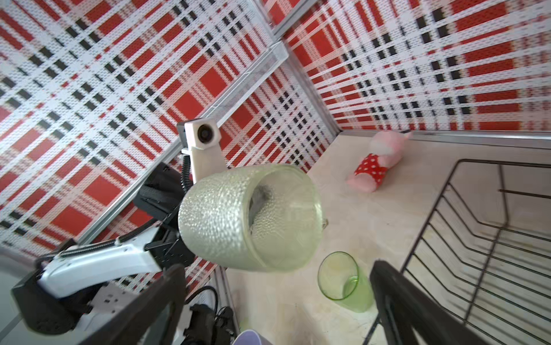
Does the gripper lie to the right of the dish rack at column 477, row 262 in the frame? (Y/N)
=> N
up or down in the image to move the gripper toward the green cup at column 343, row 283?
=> Down
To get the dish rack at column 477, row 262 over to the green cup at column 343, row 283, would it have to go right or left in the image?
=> Left
